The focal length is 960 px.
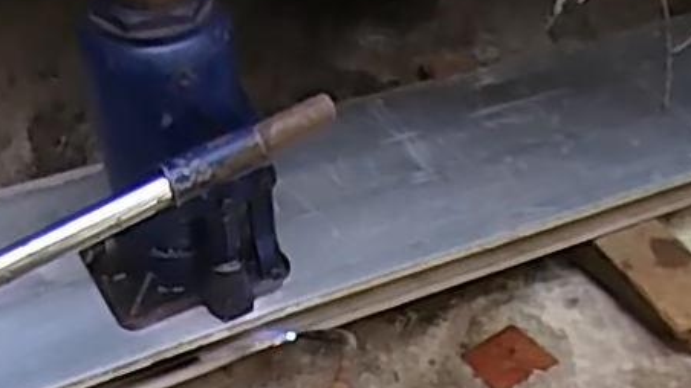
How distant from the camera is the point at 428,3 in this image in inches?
46.10

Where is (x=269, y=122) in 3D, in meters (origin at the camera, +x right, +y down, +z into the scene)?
(-0.045, -0.042, 0.573)

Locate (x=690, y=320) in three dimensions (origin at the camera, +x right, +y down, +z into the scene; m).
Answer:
(0.249, 0.091, 0.687)

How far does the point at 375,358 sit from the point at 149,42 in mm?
309

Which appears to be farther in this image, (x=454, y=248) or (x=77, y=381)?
(x=454, y=248)

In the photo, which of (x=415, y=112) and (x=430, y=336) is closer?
(x=430, y=336)

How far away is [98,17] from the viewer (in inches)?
21.80

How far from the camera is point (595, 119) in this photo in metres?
0.82

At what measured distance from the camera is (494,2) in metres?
1.16

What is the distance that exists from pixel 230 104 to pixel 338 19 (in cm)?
58.7

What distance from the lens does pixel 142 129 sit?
573mm

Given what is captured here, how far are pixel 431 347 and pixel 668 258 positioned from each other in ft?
0.65

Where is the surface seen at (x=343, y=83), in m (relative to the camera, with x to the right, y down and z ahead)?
(-0.003, -0.124, 1.077)

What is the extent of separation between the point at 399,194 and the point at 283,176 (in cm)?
9.2

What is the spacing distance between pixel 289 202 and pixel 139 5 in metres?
0.22

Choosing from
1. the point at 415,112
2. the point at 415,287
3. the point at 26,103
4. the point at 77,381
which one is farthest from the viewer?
the point at 26,103

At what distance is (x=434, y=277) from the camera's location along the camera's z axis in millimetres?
694

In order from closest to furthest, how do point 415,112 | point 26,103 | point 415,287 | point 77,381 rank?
point 77,381, point 415,287, point 415,112, point 26,103

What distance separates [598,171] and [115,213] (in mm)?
403

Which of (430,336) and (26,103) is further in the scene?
(26,103)

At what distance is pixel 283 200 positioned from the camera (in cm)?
72.3

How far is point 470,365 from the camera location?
0.72 metres

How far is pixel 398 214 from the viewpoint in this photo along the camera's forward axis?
28.50 inches
